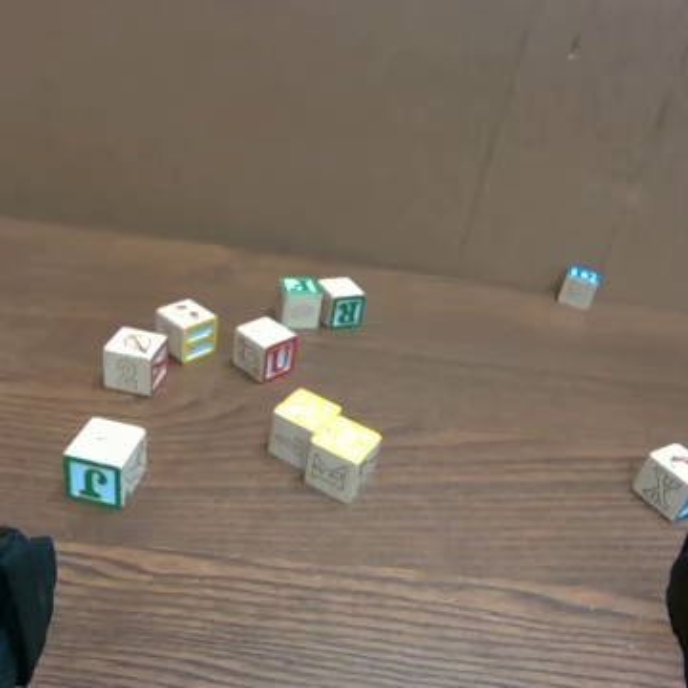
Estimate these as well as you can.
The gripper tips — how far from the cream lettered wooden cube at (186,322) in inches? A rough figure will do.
13

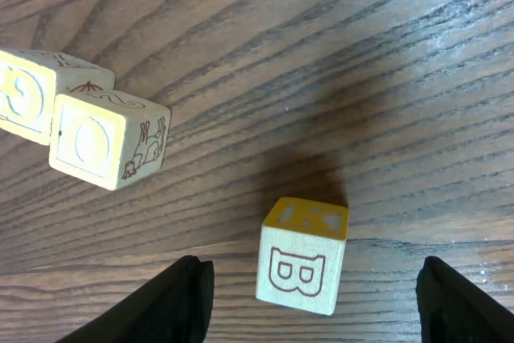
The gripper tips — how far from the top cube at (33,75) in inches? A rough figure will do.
5

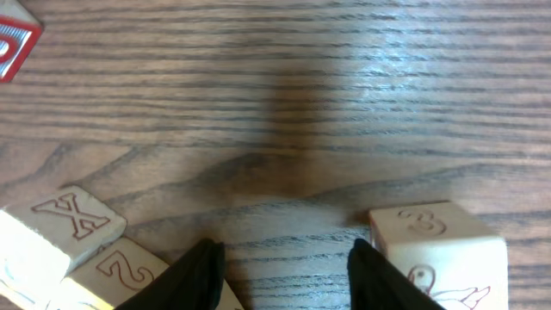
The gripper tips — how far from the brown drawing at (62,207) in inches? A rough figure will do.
3

